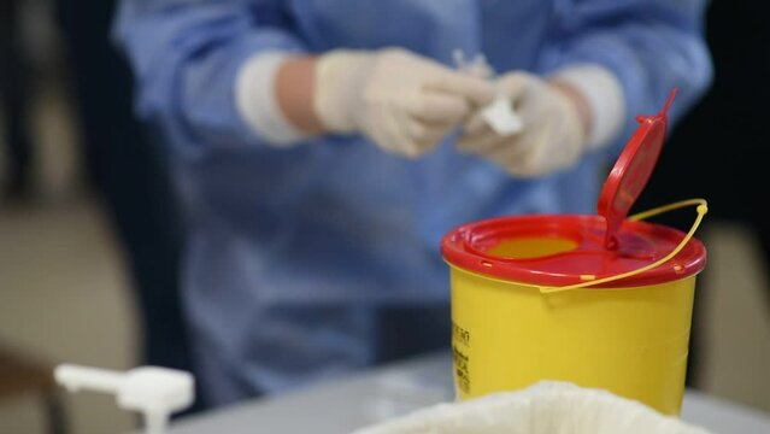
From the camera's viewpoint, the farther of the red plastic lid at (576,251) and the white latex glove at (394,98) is the white latex glove.
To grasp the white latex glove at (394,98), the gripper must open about 8.5 cm.
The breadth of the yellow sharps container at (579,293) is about 17.8 cm.
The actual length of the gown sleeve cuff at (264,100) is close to 8.1 cm.
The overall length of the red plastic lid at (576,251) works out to 18.1 cm.
